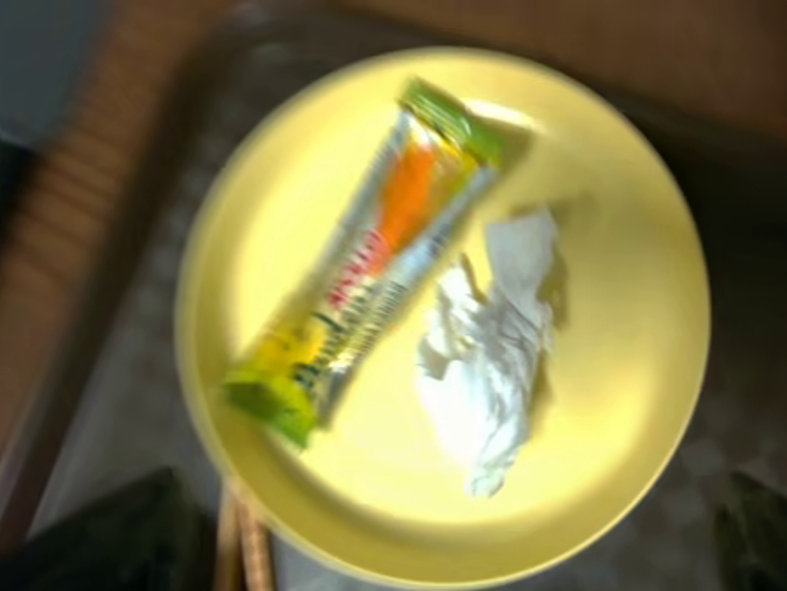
**the plate, width
Answer in cm. Tell me briefly.**
Around 18.7 cm, I'd say.

**How far back from the lens is the snack wrapper located at x=439, y=159 (cm)? Tell me briefly.**
Estimated at 20.5 cm.

